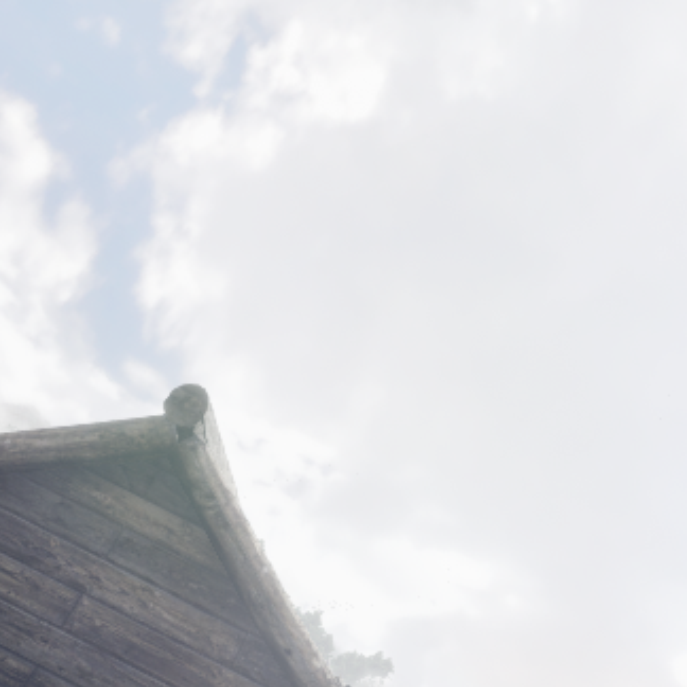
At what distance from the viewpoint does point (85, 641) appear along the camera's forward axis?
677 cm

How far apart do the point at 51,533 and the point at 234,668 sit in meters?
2.10

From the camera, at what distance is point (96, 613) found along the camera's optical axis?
6859 mm

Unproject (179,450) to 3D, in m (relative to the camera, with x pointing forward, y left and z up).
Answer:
(7.27, 1.58, -0.98)

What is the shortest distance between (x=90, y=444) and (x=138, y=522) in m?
0.90

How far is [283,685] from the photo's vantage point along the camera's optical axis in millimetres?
6827

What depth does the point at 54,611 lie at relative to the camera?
6.83 metres

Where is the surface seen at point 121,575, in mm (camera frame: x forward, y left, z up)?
(6990, 1985, -2050)

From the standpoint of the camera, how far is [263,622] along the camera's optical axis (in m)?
6.91

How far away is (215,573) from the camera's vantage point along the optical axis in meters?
7.09

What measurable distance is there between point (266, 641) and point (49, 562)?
211 cm

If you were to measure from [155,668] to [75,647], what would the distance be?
2.37ft

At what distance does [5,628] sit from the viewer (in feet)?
22.1

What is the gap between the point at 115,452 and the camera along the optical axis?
23.7 feet

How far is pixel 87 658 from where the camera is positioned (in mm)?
6730

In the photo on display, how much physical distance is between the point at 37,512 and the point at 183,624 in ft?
5.71

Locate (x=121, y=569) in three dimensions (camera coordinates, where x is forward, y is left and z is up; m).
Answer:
(7.01, 1.99, -2.00)

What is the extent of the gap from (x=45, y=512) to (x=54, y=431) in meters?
0.73
